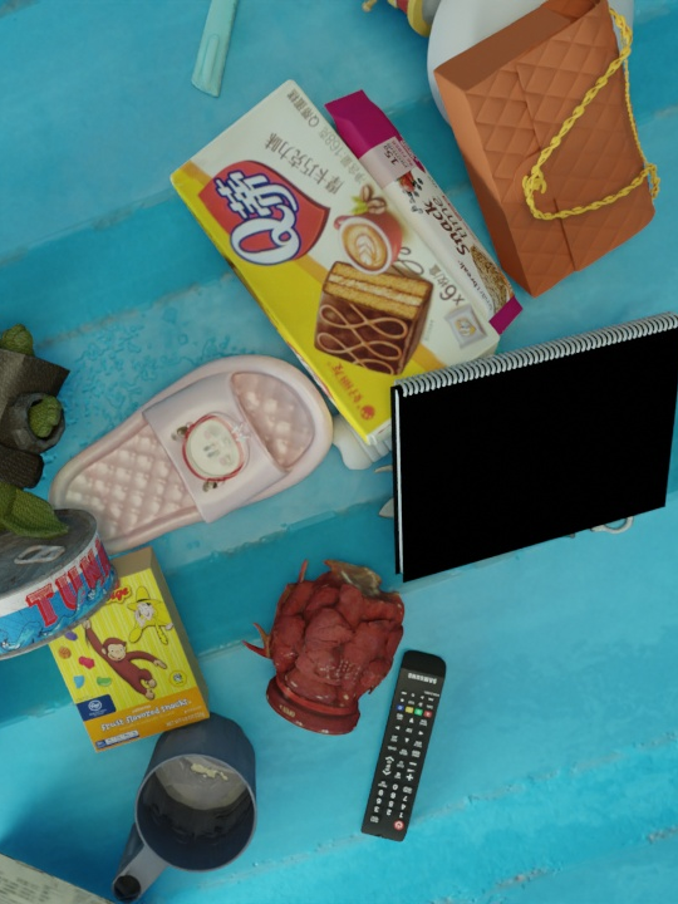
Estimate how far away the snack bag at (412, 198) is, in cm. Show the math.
Endpoints: (339, 98), (510, 323)
Real size ≈ 19.7 cm
Size in pixels = √((510 − 339)² + (323 − 98)²) = 283 px
Focal length ≈ 1150 px
Depth = focal length × real size ÷ size in pixels = 1150 × 19.7 ÷ 283 = 80.1 cm
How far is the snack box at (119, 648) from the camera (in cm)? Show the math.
Endpoints: (112, 558), (177, 727)
Real size ≈ 13.2 cm
Size in pixels = √((177 − 112)² + (727 − 558)²) = 181 px
Depth = focal length × real size ÷ size in pixels = 1150 × 13.2 ÷ 181 = 83.9 cm
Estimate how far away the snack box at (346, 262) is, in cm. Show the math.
Endpoints: (263, 99), (470, 361)
Real size ≈ 22.8 cm
Size in pixels = √((470 − 263)² + (361 − 99)²) = 334 px
Depth = focal length × real size ÷ size in pixels = 1150 × 22.8 ÷ 334 = 78.5 cm
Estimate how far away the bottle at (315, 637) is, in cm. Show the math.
Endpoints: (371, 569), (280, 715)
Real size ≈ 12.3 cm
Size in pixels = √((371 − 280)² + (715 − 569)²) = 172 px
Depth = focal length × real size ÷ size in pixels = 1150 × 12.3 ÷ 172 = 82.2 cm
